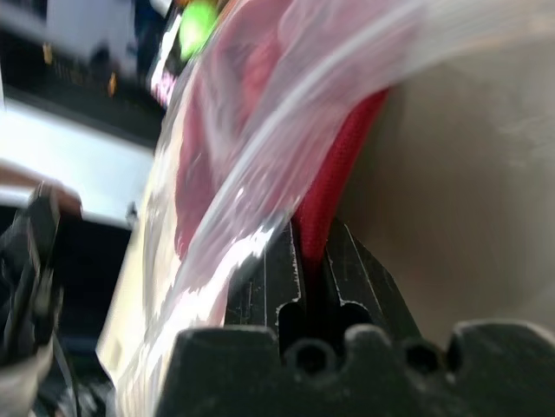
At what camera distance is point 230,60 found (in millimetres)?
189

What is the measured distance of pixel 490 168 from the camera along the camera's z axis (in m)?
0.09

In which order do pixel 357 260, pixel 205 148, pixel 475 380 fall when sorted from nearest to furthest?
pixel 475 380, pixel 357 260, pixel 205 148

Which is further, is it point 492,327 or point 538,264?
point 538,264

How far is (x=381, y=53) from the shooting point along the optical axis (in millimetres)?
102

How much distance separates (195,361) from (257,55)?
0.15 metres

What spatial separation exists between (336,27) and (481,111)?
0.06 meters

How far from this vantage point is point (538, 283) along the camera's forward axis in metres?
0.08

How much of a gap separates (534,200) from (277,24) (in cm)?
13.3

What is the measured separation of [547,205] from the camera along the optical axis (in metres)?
0.08

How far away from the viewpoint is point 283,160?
0.10 meters

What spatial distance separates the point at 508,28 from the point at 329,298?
0.344 feet

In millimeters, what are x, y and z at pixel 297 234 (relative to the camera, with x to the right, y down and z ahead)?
(6, 6, 82)

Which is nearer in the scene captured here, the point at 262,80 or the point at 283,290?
the point at 283,290

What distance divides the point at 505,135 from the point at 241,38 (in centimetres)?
14.3

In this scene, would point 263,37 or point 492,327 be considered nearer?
point 492,327

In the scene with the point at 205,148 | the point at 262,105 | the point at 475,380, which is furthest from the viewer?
the point at 205,148

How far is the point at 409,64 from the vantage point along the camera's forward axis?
0.10 metres

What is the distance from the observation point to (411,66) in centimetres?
10.4

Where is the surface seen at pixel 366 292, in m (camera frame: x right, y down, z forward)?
(0.018, 0.016, 0.064)

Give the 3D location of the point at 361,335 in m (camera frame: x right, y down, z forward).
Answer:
(0.016, 0.022, 0.060)

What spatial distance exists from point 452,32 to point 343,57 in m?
0.03

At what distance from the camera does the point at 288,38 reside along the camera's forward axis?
0.14 metres
